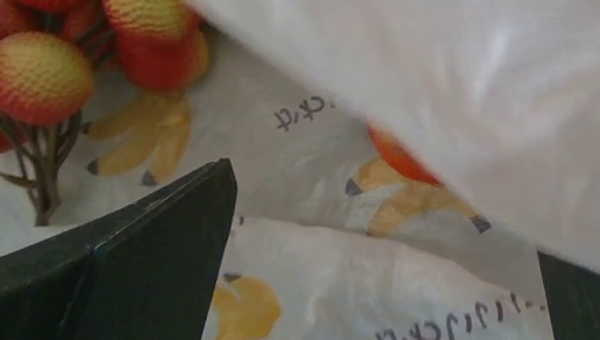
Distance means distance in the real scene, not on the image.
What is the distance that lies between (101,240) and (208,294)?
4.5 centimetres

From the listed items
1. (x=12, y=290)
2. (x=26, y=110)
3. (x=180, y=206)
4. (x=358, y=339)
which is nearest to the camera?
(x=12, y=290)

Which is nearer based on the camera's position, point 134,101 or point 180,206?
point 180,206

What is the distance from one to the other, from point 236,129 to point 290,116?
27mm

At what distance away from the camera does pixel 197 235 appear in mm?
133

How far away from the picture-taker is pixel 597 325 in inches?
3.72

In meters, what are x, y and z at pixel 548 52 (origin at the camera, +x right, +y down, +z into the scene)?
(0.093, -0.044, 0.206)

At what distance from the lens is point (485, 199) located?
21.5cm

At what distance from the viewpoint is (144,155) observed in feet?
0.958

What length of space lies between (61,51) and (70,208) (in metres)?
0.091

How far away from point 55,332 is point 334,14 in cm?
18.3

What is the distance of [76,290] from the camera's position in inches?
3.46

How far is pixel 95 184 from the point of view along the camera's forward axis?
29.8 centimetres

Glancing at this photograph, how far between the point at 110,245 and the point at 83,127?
220 mm

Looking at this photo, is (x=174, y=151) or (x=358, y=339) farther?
(x=174, y=151)

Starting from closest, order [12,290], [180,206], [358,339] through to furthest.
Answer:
[12,290]
[180,206]
[358,339]

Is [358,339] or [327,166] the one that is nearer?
[358,339]

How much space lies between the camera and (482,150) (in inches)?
8.46

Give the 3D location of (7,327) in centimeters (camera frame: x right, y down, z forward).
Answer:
(-3.2, 1.7, 7.5)

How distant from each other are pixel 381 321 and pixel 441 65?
97mm

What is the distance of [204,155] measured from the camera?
0.281 meters

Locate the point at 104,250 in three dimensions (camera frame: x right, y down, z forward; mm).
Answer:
(-29, 12, 97)

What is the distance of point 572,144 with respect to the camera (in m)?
0.202
